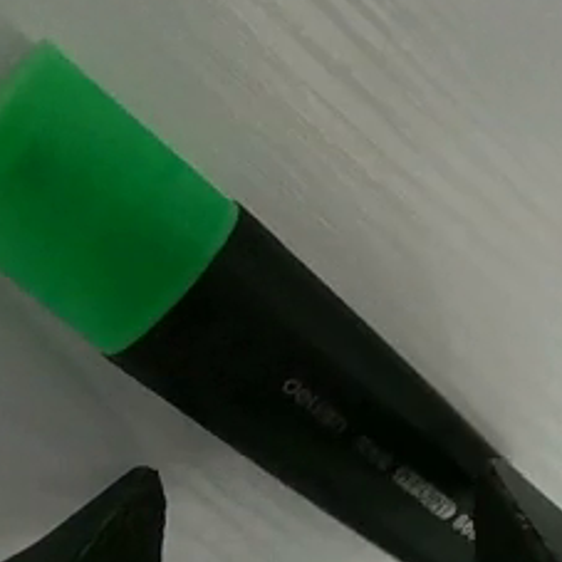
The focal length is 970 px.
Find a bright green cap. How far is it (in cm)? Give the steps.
Position in the image: (55, 184)
Edge pixels: (14, 279), (144, 130)
Size in pixels = √((144 - 14)² + (279 - 130)²) = 198 px
Actual size ≈ 2.5 cm
Distance = focal length × actual size / size in pixels = 970 × 2.5 / 198 = 12.2 cm
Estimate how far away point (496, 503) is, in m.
0.127
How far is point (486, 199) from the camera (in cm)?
15.0
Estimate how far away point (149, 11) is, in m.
0.127
